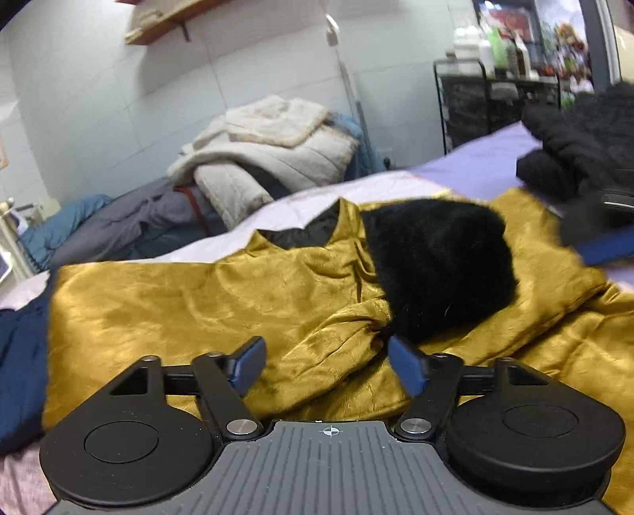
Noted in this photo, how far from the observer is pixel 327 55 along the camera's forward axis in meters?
1.080

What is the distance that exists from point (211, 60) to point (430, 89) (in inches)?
41.41

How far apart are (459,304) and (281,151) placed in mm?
631

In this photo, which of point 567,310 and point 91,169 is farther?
point 91,169

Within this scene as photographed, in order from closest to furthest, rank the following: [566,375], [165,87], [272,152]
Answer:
[566,375]
[272,152]
[165,87]

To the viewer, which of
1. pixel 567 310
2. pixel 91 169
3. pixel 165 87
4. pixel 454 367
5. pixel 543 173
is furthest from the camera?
pixel 91 169

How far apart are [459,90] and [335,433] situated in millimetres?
1164

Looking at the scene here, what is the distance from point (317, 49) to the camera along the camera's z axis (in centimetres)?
106.6

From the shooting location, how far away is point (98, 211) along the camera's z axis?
1.269 m

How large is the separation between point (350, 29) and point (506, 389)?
4.703ft

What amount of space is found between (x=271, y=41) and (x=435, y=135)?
89.7cm

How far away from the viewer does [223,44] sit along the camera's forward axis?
3.401 feet

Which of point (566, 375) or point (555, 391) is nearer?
point (555, 391)

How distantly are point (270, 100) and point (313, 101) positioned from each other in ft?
1.600

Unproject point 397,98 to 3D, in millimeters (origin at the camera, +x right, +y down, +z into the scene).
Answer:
(316, -776, 1179)

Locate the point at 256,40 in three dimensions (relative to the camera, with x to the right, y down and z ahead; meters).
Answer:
(-0.333, -1.041, 1.032)

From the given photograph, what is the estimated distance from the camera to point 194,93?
1176 millimetres

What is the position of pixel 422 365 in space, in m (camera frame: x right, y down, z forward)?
(0.034, 0.036, 0.099)

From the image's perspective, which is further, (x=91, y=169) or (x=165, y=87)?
(x=91, y=169)

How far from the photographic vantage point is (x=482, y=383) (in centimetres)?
8.6

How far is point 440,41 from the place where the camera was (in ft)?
3.231

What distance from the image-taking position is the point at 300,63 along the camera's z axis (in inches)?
43.59

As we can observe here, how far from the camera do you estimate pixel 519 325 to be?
0.534ft
